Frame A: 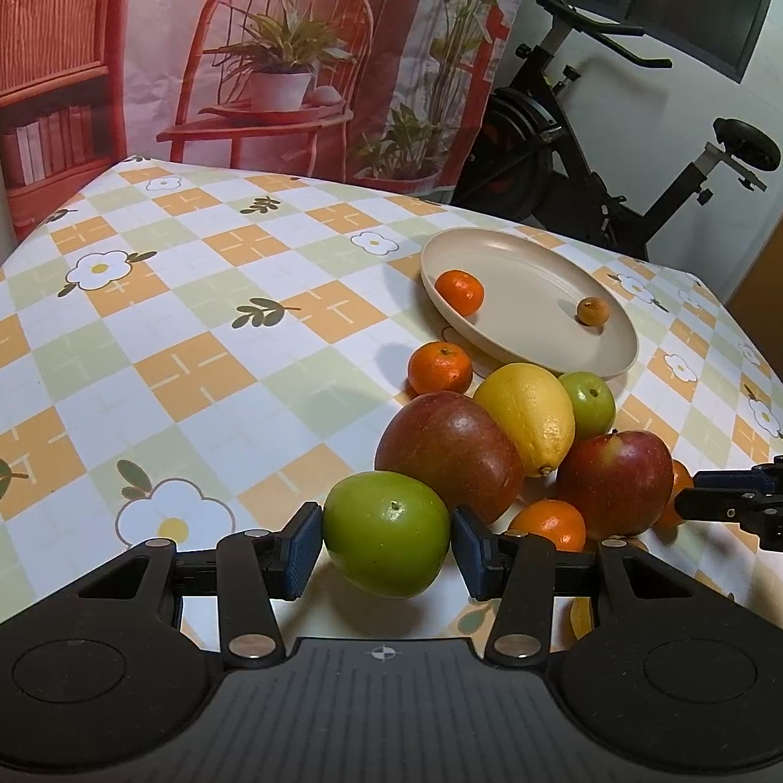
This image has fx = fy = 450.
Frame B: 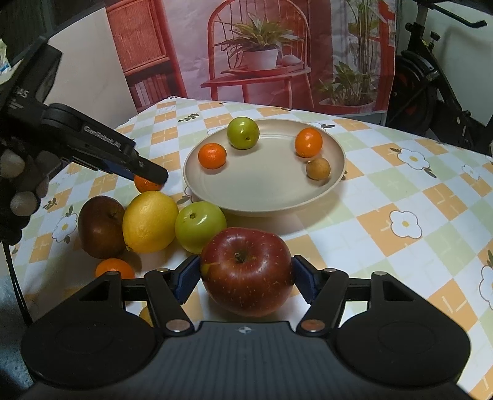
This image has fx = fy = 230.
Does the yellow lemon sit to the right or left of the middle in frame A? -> Right
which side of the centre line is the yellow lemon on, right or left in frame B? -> Left
